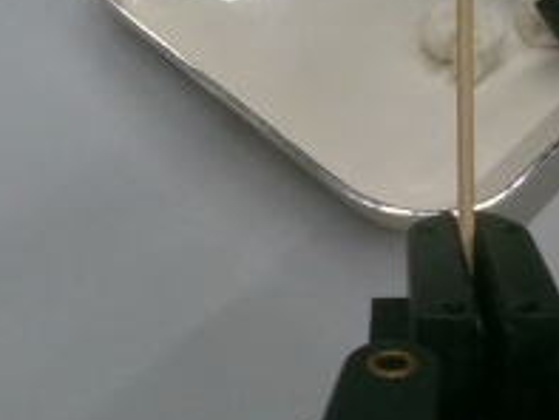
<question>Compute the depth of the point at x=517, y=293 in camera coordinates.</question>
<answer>72 mm.</answer>
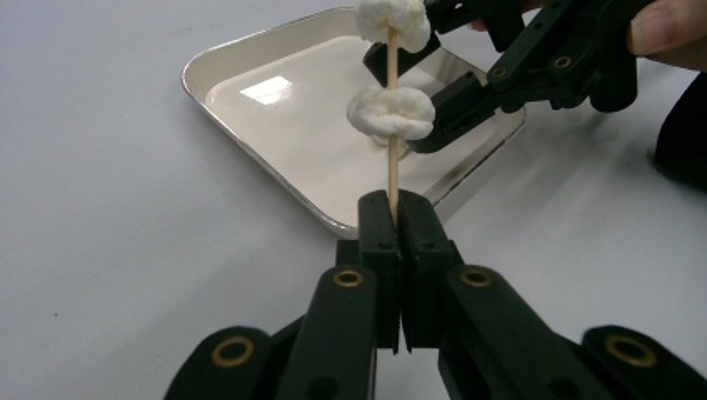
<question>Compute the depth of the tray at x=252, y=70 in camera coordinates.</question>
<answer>220 mm.</answer>
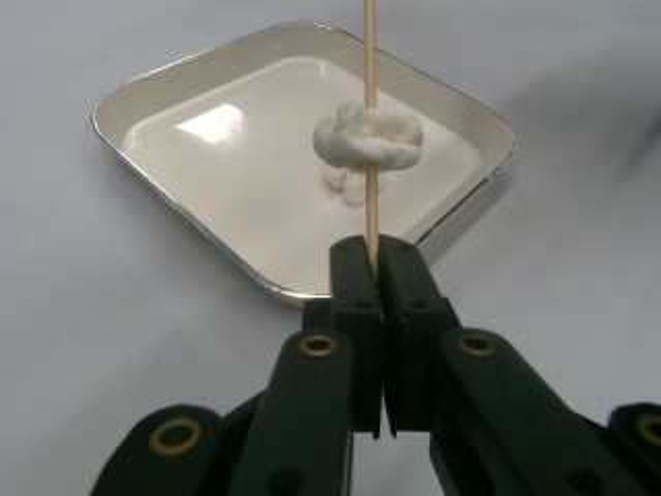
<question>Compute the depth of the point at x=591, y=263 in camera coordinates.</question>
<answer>191 mm.</answer>
